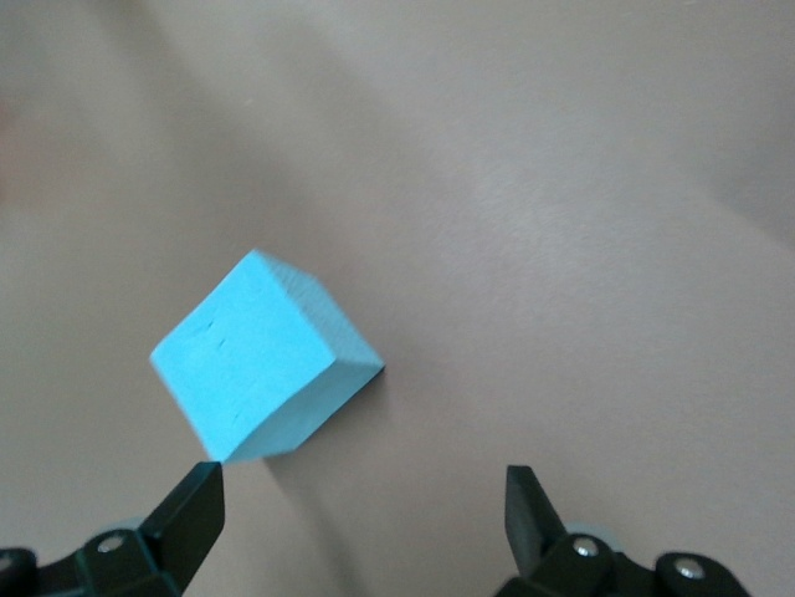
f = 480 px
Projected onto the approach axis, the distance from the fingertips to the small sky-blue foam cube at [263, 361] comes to 0.03 m.
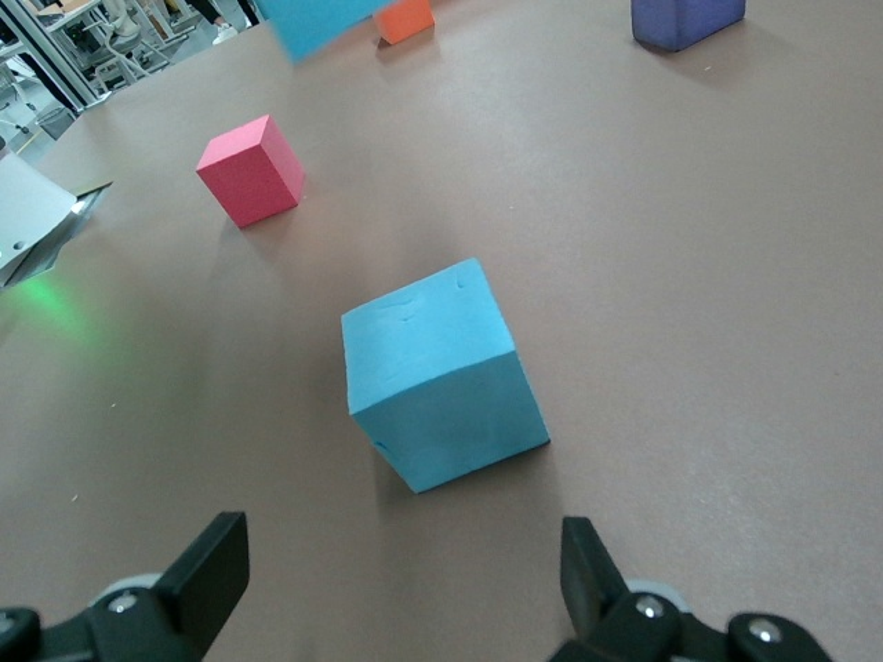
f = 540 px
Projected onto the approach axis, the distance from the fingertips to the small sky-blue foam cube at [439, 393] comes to 0.03 m.
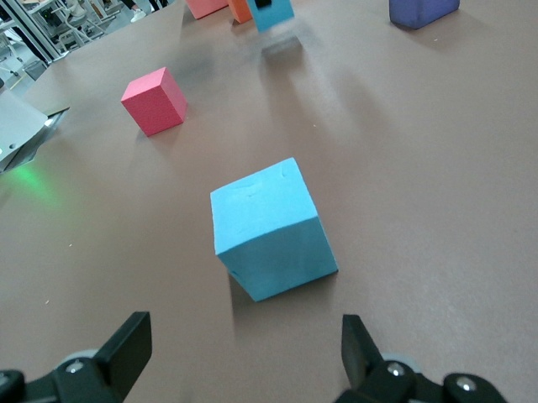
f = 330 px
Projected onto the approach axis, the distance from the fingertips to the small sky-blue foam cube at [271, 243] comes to 0.03 m.
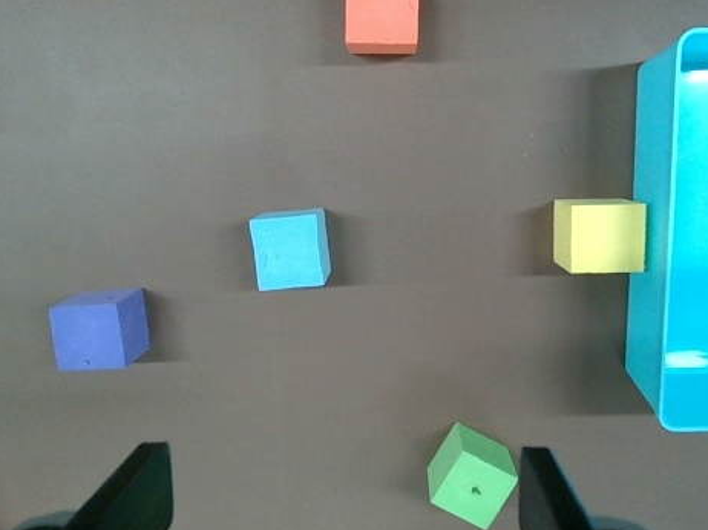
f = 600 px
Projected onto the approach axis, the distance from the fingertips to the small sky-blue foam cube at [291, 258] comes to 0.35 m.
